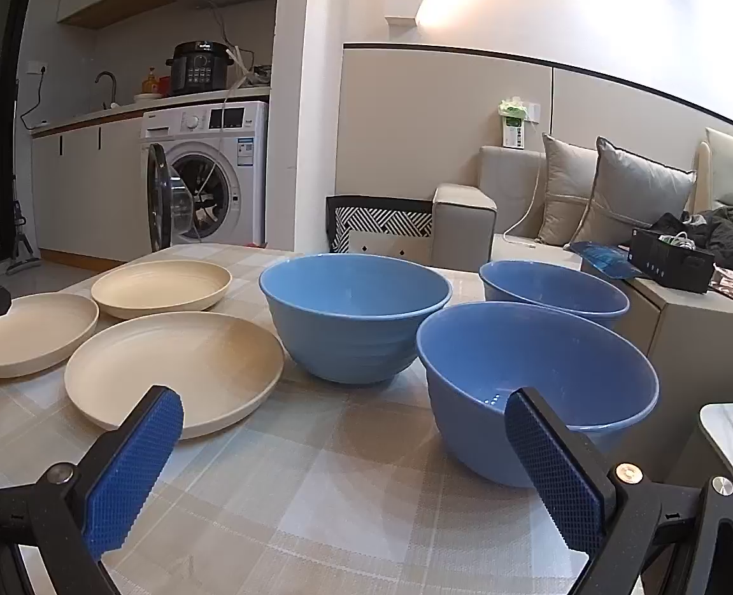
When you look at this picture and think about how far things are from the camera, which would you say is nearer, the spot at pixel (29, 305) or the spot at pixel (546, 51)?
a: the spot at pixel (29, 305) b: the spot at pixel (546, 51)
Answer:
a
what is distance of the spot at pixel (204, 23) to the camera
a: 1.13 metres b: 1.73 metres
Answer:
b
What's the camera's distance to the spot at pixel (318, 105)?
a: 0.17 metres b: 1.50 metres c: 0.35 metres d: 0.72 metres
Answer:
b
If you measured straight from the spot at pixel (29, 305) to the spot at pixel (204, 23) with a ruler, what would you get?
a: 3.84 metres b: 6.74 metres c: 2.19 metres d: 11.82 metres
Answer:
c
